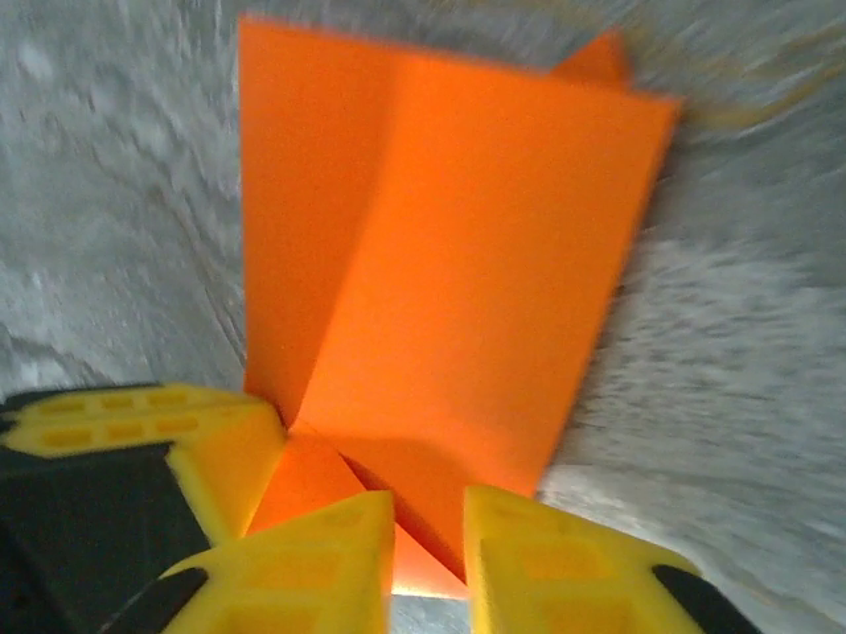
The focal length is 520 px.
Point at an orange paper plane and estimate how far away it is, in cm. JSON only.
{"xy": [444, 205], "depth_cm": 9.9}
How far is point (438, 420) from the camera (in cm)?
11.5
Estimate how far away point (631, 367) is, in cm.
8.8
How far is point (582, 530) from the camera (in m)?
0.073
